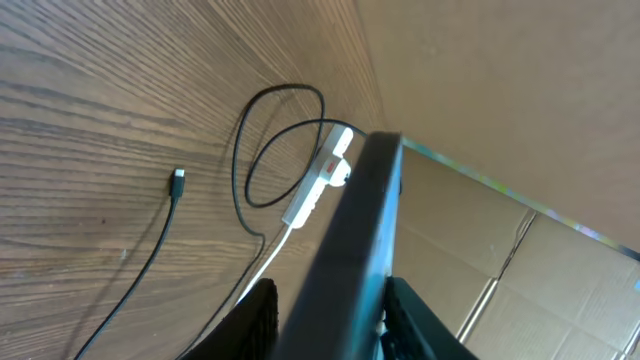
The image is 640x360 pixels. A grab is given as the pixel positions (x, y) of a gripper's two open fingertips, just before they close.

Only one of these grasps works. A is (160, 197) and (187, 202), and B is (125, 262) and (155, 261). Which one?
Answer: B

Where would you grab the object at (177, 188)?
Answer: [[135, 253], [160, 251]]

